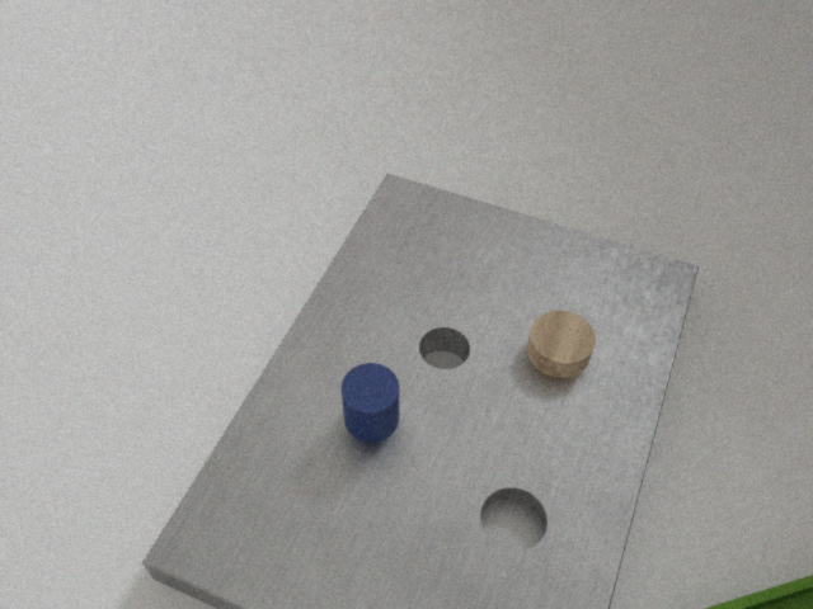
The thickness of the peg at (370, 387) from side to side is 0.02 m.
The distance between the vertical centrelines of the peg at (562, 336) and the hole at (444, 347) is 0.04 m.
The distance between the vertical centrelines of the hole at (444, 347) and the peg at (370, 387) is 0.04 m.
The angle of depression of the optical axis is 52 deg.
